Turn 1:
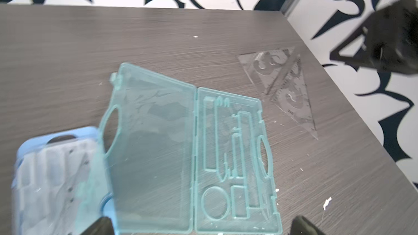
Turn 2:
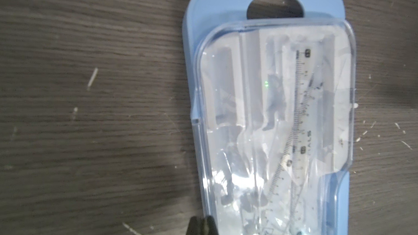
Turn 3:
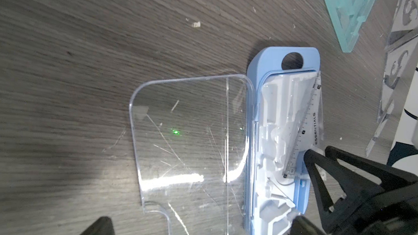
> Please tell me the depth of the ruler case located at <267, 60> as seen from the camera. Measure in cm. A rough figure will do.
Roughly 16 cm.
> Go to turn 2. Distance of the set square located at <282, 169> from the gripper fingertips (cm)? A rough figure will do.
It measures 6 cm.
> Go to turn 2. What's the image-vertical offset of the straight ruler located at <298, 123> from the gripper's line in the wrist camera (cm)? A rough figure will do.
Go 4 cm up.
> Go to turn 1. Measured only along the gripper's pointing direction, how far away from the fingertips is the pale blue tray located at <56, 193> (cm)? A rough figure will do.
11 cm from the fingertips.
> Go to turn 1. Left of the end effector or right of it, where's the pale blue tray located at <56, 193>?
left
